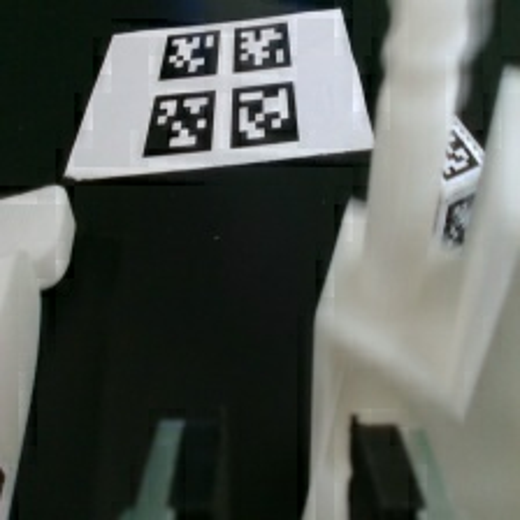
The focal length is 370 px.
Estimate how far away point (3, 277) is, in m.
0.17
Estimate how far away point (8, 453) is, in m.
0.15
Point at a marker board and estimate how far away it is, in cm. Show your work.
Location: (221, 94)
Endpoints: (86, 110), (358, 80)
Apparent size = sqrt((358 - 86)^2 + (110 - 80)^2) = 274 px
Actual size: about 21.4 cm
Distance = focal length * actual size / apparent size = 370 * 21.4 / 274 = 28.9 cm
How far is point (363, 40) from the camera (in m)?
0.32
